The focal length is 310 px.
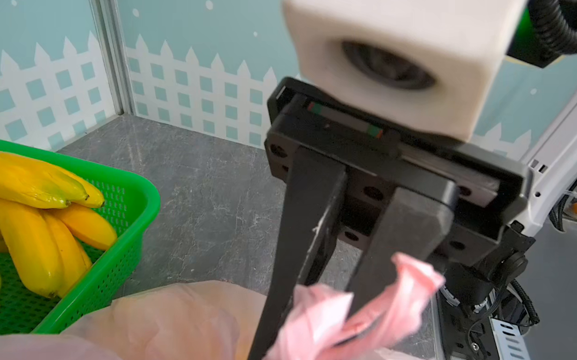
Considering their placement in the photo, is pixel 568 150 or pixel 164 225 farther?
pixel 164 225

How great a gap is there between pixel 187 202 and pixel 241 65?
1.043 feet

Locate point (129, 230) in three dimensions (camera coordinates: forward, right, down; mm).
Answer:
(354, -174, 53)

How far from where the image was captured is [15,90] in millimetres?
592

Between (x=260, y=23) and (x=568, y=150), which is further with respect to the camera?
(x=260, y=23)

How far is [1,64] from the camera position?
1.861 ft

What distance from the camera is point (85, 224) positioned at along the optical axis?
39.6cm

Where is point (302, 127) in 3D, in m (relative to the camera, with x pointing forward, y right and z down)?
(0.119, 0.006, -0.018)

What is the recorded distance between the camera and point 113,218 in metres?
0.450

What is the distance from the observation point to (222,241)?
1.590 feet

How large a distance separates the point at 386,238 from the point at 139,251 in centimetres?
39.5

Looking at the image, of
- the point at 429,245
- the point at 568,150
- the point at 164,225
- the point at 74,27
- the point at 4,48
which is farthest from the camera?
the point at 74,27

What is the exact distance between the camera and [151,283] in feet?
1.355

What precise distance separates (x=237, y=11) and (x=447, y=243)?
2.149 ft

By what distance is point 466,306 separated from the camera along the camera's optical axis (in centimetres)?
40.8

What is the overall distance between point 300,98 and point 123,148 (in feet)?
2.105

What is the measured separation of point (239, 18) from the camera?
659 mm

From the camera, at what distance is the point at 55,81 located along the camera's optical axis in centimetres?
66.1

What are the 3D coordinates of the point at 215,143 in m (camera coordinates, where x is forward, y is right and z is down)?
(0.723, -0.162, -0.074)

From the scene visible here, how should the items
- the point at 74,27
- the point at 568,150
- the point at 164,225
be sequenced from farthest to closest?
the point at 74,27, the point at 164,225, the point at 568,150

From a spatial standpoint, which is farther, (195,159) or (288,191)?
(195,159)

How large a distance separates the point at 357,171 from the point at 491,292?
1.361 feet

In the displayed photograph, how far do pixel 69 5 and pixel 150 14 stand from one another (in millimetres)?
141
